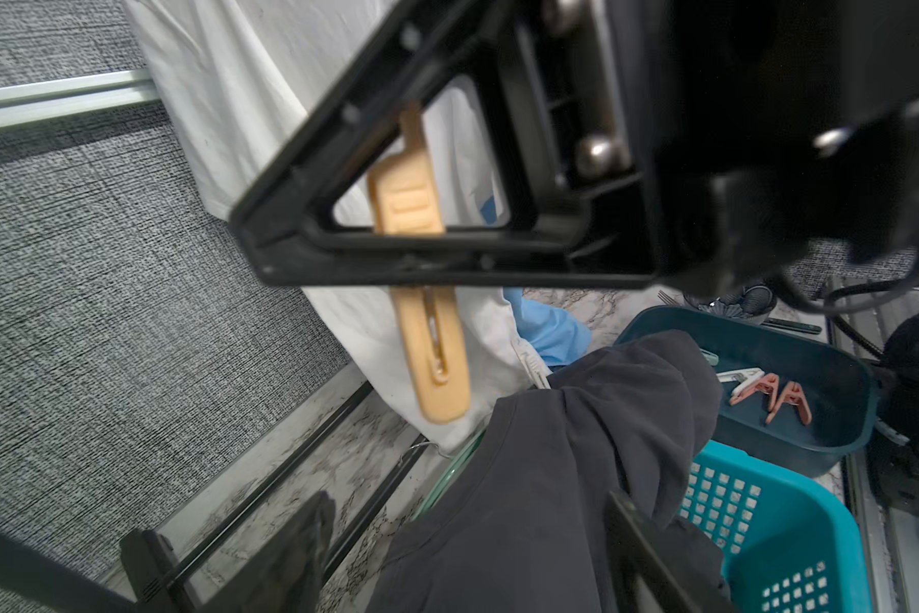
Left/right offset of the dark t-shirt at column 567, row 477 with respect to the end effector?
Maybe 93 mm right.
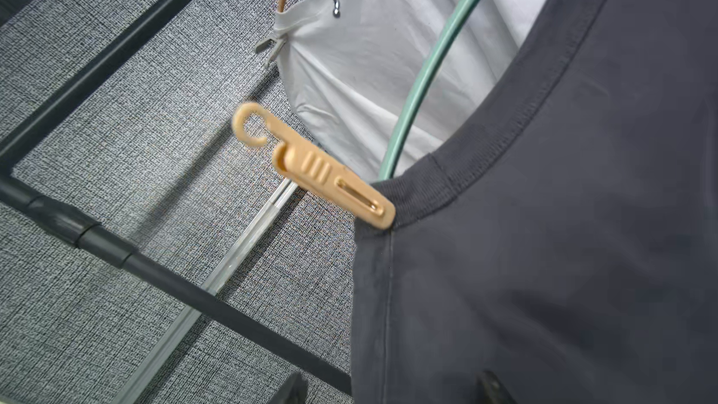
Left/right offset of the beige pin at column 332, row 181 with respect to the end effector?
Maybe 17 mm left.
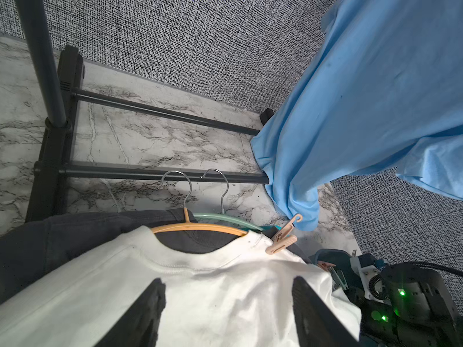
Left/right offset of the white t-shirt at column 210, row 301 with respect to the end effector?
Maybe 16 mm left.
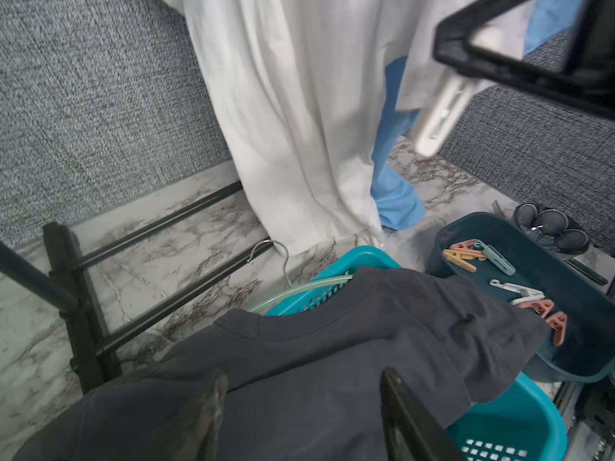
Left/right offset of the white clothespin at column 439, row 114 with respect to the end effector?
Maybe 76 mm right.
